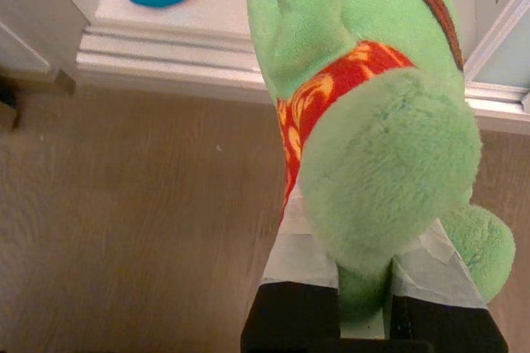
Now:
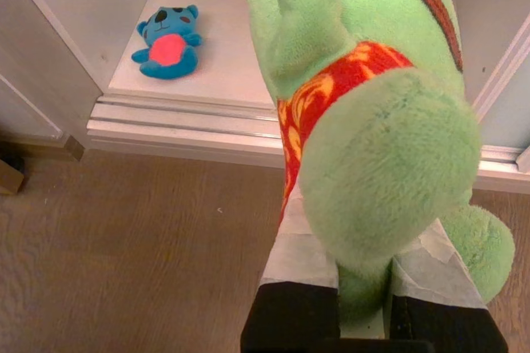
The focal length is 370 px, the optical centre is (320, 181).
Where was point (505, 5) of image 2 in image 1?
out of view
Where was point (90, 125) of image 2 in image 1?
[79, 58]
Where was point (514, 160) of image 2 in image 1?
[519, 100]
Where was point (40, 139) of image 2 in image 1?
[28, 72]
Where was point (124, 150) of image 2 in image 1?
[117, 85]
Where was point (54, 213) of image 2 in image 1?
[52, 150]
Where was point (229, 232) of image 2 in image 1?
[229, 170]
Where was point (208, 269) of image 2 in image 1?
[210, 206]
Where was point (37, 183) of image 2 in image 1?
[31, 118]
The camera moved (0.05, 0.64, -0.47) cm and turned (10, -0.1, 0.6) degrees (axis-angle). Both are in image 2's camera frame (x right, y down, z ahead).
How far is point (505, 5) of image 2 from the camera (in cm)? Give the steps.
In image 1: out of view, so can't triangulate
Depth by eye ≈ 63.0 cm
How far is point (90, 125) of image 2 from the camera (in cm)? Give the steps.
In image 1: (79, 58)
Lens distortion: small
Corrected for the turn = (79, 58) rotated by (-10, 0.1, -0.6) degrees = (89, 129)
Shift in y = 129 - 125 = 4 px, too small to triangulate
Depth by eye ≈ 75.2 cm
